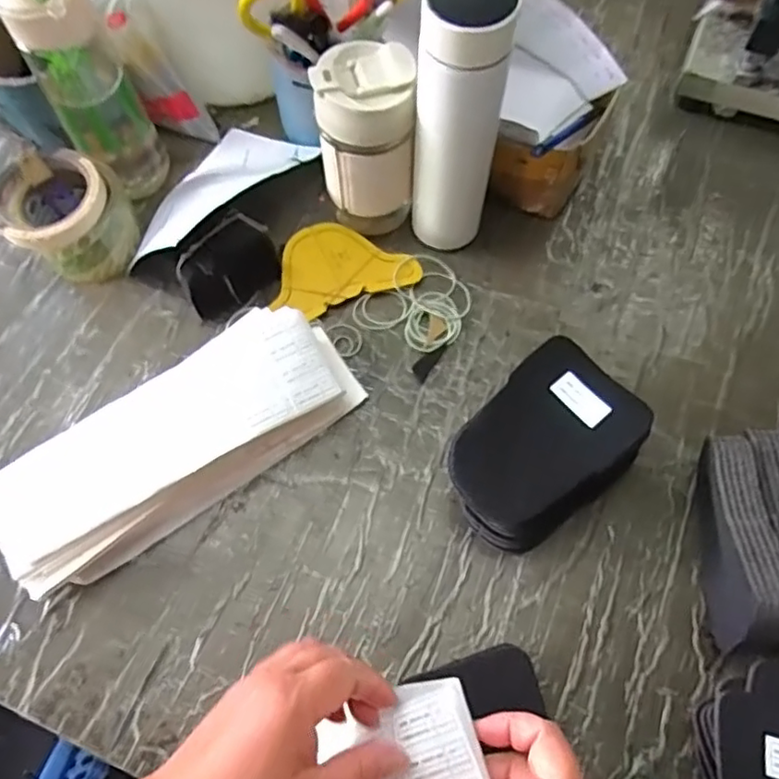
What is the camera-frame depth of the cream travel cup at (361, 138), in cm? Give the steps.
Edges: (364, 40), (364, 234)
Actual size across the line of sight ≈ 16.6 cm
Size in pixels = 234 − 40 = 194 px
Focal length ≈ 630 px
Depth = focal length × actual size / size in pixels = 630 × 16.6 / 194 = 53.9 cm
